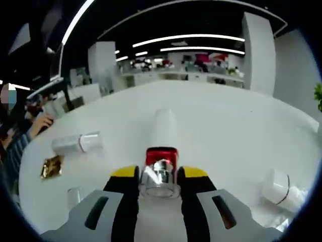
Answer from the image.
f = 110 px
Which of these two is further from the camera: the point at (213, 127), the point at (248, 88)?
point at (248, 88)
How far is the point at (167, 207) from where the picture was taken (meters)?
0.08
I want the one farther from the camera, the point at (99, 48) or the table at (221, 121).
point at (99, 48)
What is the range offset of the point at (108, 82) behind the point at (81, 131) (meters)?
3.68
Camera distance of the point at (193, 46) (meters)?
4.05
